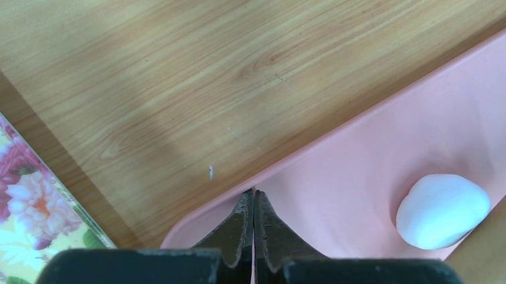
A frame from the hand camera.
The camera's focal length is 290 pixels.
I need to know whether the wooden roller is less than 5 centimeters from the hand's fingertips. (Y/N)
N
